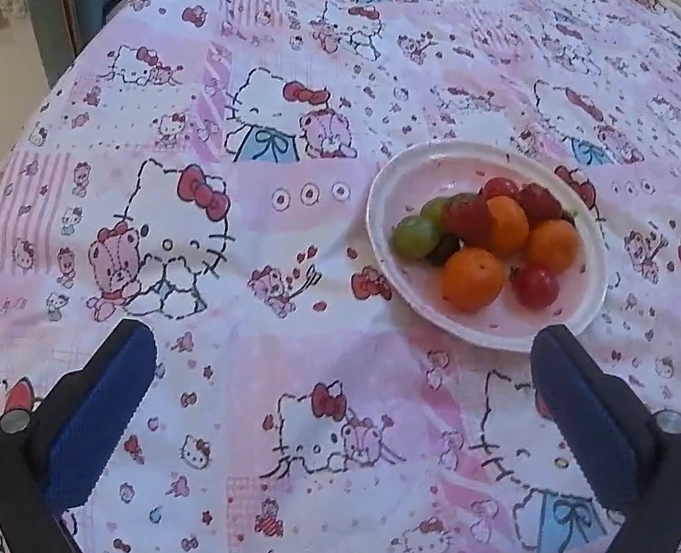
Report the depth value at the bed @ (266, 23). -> around 17.4 inches
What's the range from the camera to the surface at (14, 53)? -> around 21.2 inches
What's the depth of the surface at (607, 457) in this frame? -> around 2.7 inches
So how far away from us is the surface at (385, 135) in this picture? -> around 15.1 inches
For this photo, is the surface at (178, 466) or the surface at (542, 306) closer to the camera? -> the surface at (178, 466)
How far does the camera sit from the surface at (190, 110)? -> around 13.3 inches
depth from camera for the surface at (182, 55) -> around 14.7 inches
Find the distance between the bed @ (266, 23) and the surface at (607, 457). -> around 20.1 inches
